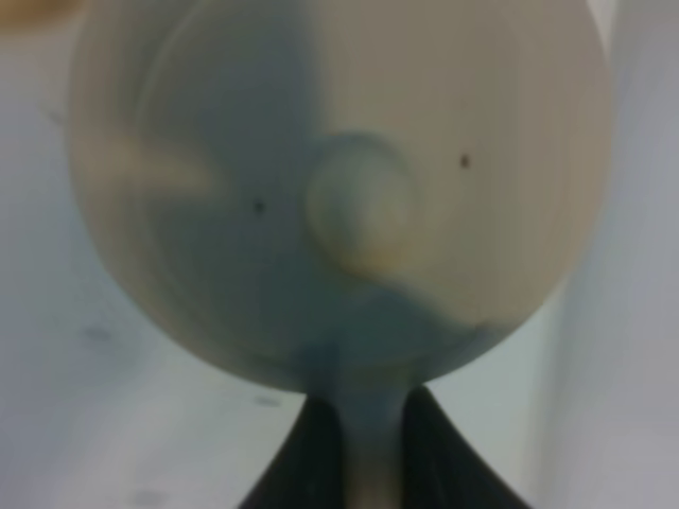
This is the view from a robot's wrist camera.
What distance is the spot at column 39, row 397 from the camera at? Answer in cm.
24.7
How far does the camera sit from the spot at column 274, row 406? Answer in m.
0.334
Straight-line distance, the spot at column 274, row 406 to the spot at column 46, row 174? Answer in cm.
16.9
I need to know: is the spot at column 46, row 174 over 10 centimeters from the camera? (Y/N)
Y
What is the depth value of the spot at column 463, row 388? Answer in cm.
45.0
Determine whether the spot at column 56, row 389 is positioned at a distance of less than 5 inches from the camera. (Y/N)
N
